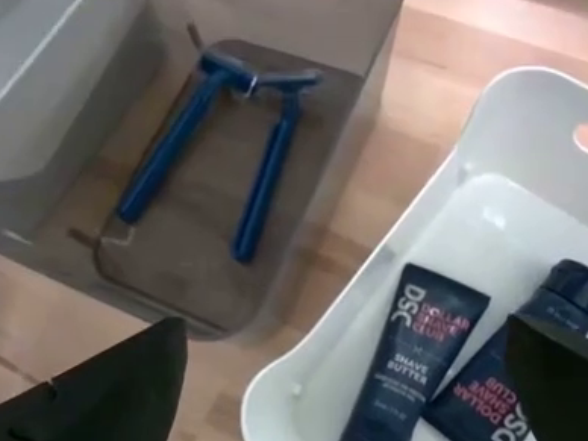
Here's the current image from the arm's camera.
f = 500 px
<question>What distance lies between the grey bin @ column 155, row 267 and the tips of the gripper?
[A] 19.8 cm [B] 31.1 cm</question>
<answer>[A]</answer>
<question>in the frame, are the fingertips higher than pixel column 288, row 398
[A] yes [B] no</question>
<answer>[A]</answer>
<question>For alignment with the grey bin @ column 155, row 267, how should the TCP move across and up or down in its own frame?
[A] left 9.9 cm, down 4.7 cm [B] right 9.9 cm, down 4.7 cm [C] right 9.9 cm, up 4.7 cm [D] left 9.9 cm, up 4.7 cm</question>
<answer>[A]</answer>
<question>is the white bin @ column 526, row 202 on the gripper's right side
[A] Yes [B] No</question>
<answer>[A]</answer>
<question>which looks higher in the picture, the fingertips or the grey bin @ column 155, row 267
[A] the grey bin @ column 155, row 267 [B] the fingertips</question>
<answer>[A]</answer>
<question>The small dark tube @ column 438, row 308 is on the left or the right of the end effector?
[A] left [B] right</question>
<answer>[B]</answer>
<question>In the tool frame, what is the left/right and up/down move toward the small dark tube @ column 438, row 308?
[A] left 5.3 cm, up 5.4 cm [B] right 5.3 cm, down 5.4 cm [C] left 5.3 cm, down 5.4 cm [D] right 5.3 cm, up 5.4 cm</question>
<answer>[B]</answer>
